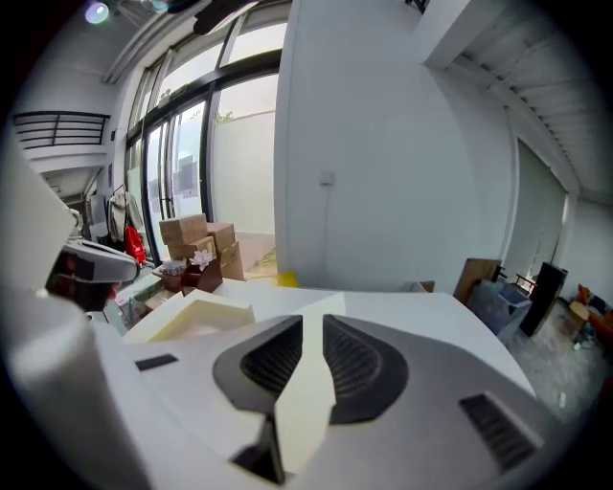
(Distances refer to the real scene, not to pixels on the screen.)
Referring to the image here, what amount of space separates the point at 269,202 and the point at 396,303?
129.4 centimetres

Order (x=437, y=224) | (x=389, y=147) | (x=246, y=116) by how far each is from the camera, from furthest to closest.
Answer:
(x=246, y=116)
(x=437, y=224)
(x=389, y=147)

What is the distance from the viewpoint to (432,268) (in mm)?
976

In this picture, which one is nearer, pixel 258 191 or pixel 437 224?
pixel 437 224

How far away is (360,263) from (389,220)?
37.8 cm

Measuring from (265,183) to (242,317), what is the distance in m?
1.241

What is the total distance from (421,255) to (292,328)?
1237 millimetres

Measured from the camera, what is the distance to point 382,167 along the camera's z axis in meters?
0.837

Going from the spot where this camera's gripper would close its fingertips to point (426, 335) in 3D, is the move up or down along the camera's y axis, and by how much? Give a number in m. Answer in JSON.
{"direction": "down", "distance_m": 0.223}

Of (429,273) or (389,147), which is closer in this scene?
(389,147)

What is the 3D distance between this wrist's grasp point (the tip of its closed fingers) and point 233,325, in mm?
378

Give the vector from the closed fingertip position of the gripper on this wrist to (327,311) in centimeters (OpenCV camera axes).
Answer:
(4.3, 9.6, 19.0)

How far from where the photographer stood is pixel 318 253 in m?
1.075

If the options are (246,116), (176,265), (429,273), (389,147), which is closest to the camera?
(176,265)

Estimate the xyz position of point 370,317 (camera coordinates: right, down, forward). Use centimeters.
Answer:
(19.2, 23.8, 41.7)

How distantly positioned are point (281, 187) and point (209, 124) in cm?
129.0

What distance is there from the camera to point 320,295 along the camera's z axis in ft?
1.747

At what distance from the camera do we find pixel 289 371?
8.4 centimetres

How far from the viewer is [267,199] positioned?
134.0cm

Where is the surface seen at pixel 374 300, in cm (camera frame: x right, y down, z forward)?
(24.3, 21.4, 49.9)

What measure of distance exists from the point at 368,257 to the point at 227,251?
1143 millimetres

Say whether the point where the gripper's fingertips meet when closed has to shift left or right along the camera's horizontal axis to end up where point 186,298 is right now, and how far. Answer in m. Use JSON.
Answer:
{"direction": "left", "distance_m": 0.388}

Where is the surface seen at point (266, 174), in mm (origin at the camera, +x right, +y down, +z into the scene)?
(-418, -658, 1269)

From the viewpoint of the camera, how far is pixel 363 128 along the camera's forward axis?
77.9 cm

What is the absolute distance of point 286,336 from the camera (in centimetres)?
8.5

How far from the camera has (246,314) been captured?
37.3 centimetres

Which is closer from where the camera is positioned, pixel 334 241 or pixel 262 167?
pixel 334 241
